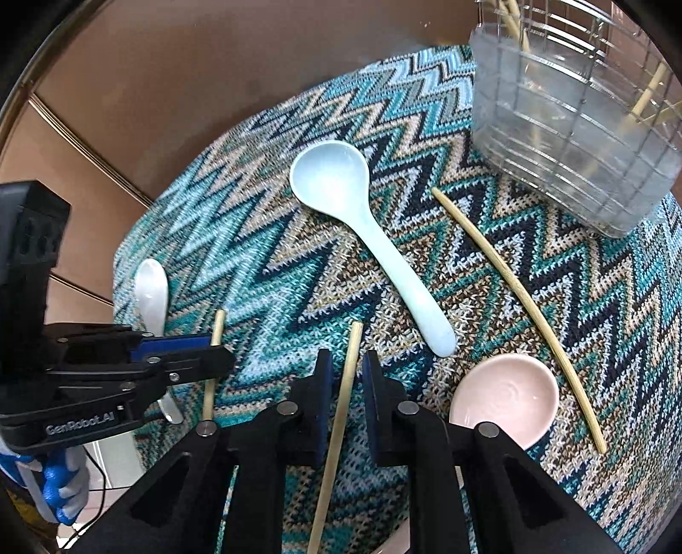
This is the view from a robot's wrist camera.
The surface at (527, 134) appears at a camera distance of 10.3 cm.
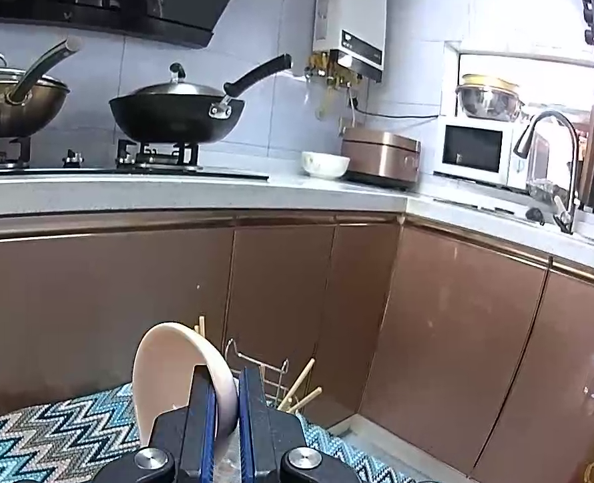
The surface at (232, 228) appears at a camera distance of 73.3 cm.
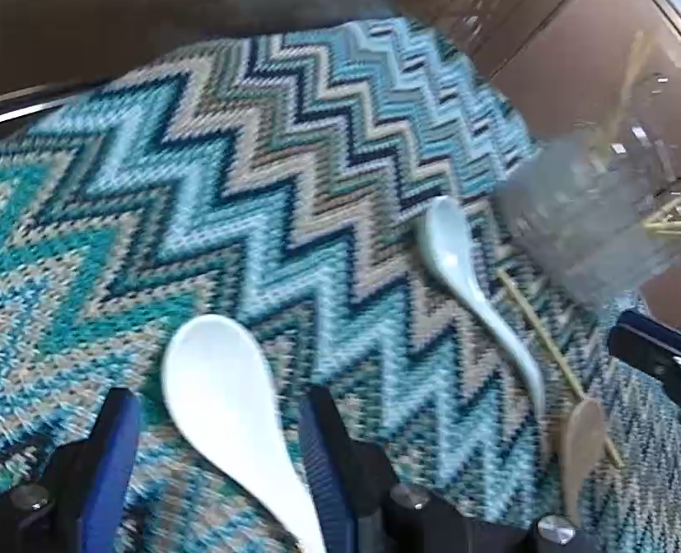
The surface at (596, 38) appears at a camera distance of 93.3 cm.
